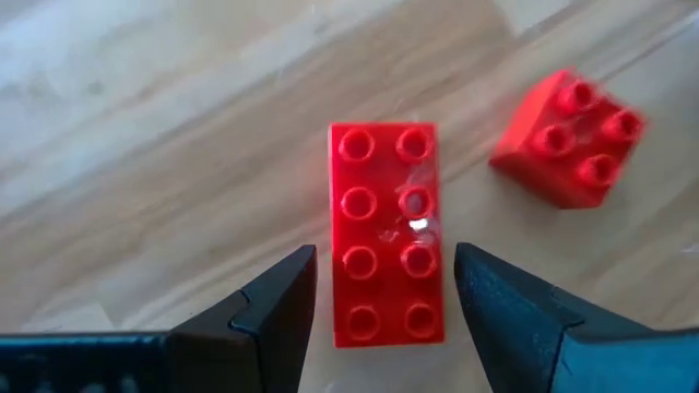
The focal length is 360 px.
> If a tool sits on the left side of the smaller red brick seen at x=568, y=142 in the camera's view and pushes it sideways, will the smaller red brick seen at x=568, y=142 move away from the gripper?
yes
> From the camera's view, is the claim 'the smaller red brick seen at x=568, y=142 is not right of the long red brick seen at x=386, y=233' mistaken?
yes
